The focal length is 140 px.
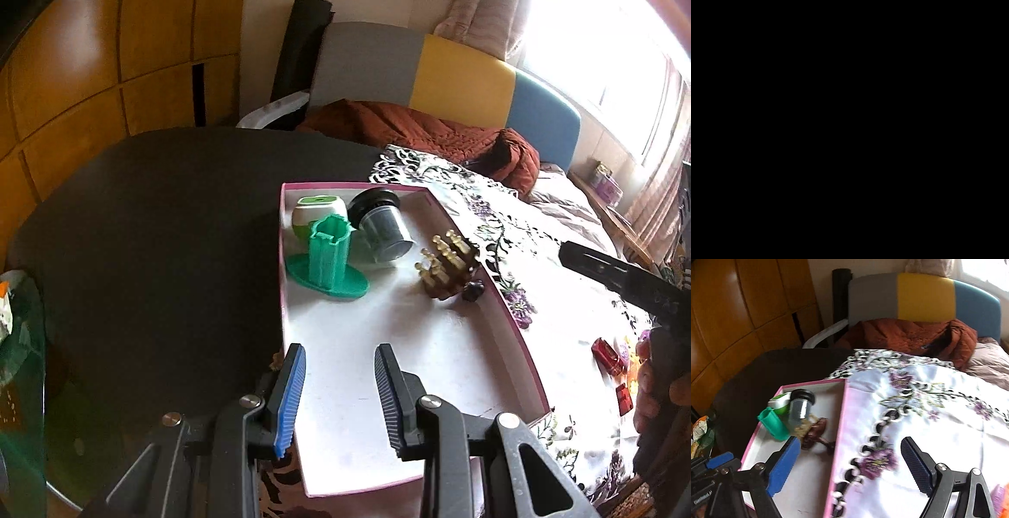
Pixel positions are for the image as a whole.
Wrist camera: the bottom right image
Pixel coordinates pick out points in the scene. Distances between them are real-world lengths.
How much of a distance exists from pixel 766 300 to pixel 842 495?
1238 millimetres

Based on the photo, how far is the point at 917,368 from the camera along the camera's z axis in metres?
0.355

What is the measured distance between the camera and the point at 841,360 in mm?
446

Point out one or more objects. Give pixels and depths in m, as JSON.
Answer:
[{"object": "flowered cloth", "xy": [941, 421], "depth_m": 0.222}]

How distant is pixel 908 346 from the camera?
550 mm

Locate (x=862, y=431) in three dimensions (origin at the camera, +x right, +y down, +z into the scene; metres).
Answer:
(0.024, 0.078, 0.242)

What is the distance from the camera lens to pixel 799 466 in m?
0.196

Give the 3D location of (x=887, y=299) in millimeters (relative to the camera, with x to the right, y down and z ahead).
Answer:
(246, -595, 752)

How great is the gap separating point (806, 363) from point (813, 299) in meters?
1.138

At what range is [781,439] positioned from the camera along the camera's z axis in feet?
0.793

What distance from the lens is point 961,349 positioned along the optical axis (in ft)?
1.419

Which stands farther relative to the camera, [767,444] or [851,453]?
[767,444]

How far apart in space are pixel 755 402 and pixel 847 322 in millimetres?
870

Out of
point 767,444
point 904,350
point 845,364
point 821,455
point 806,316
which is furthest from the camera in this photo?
point 806,316

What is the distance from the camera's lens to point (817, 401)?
0.313 metres

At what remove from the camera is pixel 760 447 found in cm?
23.5

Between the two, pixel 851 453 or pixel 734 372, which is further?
pixel 734 372

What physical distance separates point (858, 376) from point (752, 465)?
335 mm
